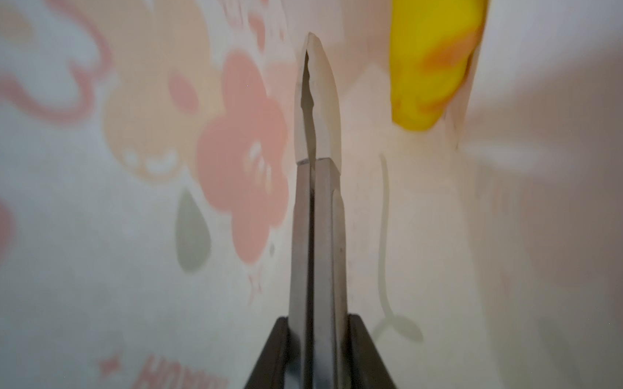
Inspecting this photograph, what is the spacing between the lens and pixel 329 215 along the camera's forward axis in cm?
9.3

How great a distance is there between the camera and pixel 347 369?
70 mm

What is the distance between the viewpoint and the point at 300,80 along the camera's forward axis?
113 millimetres

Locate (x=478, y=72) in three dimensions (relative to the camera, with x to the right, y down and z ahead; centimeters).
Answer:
(10.4, -7.2, 15.2)

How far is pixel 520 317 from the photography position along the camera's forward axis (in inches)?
4.99

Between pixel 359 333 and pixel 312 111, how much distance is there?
0.08 m

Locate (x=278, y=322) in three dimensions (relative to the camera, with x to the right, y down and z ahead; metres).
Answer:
(-0.012, 0.042, 0.088)

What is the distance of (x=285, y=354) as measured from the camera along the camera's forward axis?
0.251ft

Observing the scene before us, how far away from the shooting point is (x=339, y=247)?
0.306 ft

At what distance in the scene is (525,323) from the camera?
124 millimetres

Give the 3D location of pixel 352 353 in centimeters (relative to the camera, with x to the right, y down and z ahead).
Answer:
(1.2, 4.4, 7.3)

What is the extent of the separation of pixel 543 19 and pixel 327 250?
0.446 feet

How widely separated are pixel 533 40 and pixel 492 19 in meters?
0.03

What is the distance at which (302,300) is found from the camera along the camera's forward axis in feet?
0.27

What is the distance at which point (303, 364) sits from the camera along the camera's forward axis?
0.07 metres
